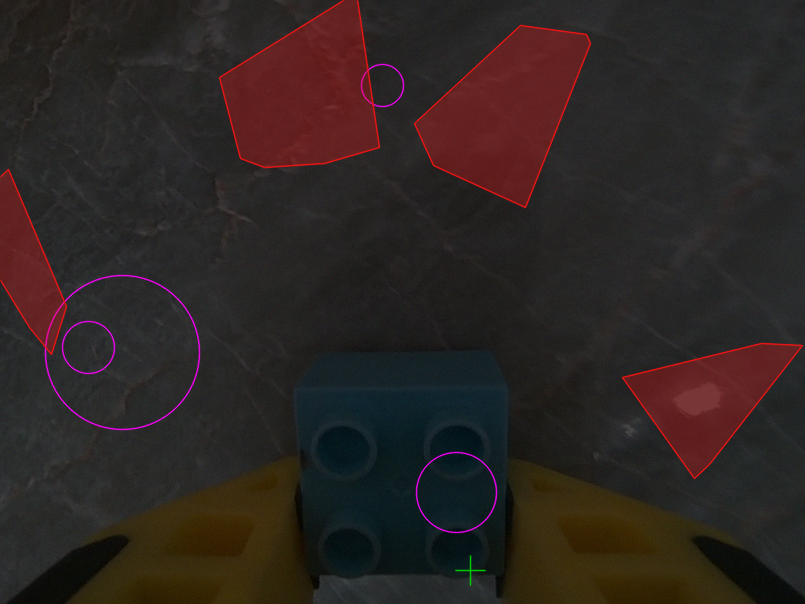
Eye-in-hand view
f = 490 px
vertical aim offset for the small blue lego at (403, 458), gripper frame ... Up by 18 mm
